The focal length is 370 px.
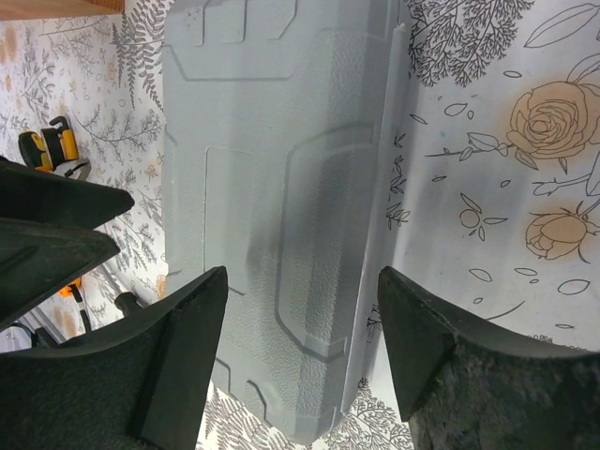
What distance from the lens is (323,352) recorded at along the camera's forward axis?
148mm

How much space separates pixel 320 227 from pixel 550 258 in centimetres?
8.5

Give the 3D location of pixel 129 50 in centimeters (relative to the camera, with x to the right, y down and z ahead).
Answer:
(-13.4, -13.9, 28.1)

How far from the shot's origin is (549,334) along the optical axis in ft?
0.45

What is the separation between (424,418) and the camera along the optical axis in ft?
0.30

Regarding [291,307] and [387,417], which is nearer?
[291,307]

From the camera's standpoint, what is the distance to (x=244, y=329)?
17.1cm

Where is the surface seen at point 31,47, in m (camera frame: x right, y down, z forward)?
(-0.301, -0.201, 0.402)

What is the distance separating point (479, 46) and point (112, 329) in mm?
152

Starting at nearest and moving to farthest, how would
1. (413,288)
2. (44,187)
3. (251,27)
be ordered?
(413,288)
(251,27)
(44,187)

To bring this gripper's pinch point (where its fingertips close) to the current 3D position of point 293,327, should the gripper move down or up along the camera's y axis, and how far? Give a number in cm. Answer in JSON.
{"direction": "down", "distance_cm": 2.2}

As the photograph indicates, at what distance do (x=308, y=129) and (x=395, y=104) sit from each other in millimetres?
37

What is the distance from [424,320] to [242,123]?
0.10 metres

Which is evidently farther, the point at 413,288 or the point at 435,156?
the point at 435,156

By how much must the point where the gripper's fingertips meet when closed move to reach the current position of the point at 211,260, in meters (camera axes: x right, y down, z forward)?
(-0.044, -0.004, 0.029)

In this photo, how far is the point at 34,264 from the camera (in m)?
0.17

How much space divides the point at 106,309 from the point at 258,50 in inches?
13.69

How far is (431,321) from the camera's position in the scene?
8.8 cm

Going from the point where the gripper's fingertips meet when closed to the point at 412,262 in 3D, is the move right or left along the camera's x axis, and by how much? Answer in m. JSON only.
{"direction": "right", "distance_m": 0.050}

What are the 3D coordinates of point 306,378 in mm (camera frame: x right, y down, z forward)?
(1, 63, 154)

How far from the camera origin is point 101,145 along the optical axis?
334 millimetres

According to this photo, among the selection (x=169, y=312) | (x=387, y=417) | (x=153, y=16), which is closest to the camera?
(x=169, y=312)

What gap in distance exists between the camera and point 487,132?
0.14 metres

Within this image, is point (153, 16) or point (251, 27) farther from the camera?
point (153, 16)

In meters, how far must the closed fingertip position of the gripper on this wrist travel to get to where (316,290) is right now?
0.01

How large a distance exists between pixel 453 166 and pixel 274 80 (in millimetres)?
79

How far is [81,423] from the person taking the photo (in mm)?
58
